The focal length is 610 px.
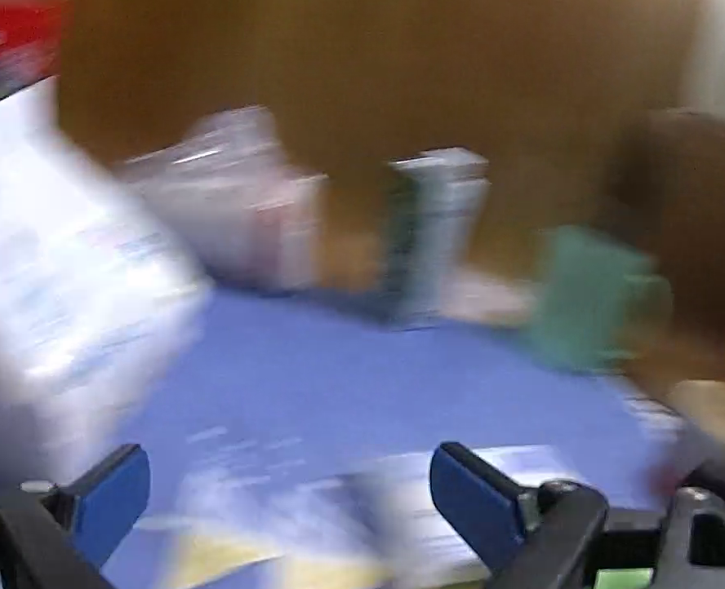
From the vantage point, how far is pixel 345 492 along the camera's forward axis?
24.1 cm

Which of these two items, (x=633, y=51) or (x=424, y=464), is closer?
(x=424, y=464)

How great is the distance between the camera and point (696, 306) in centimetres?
51.4

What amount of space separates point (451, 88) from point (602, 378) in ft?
0.858

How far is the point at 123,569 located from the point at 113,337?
0.091 metres

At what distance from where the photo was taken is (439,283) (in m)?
0.435

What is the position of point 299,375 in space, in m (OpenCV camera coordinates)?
(-0.034, 0.044, 0.324)

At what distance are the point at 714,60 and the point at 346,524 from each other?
52.1 cm

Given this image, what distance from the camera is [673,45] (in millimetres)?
465

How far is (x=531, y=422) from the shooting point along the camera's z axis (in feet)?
1.104

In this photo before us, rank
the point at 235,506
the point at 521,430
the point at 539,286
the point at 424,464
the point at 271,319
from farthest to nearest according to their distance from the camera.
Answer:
the point at 539,286 → the point at 271,319 → the point at 521,430 → the point at 424,464 → the point at 235,506

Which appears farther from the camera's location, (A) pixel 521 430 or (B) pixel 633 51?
(B) pixel 633 51

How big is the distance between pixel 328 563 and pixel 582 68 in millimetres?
450

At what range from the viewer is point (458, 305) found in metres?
0.496

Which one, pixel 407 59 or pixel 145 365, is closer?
pixel 145 365

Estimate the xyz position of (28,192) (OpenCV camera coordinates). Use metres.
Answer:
(-0.140, -0.045, 0.227)

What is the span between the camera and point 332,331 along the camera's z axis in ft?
1.294

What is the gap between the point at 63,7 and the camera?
448 millimetres

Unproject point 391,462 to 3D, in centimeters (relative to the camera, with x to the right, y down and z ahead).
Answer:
(1.3, 7.0, 24.6)

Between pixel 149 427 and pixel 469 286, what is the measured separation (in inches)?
13.06

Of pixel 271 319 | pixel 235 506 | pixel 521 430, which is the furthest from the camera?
pixel 271 319

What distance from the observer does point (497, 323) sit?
1.610 ft

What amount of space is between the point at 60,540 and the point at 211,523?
140 mm
